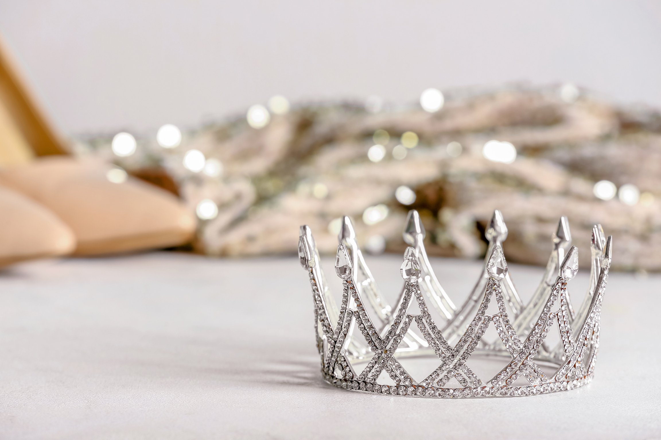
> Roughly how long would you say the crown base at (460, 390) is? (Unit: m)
0.127 m, roughly.
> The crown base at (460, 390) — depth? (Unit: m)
About 0.444 m.
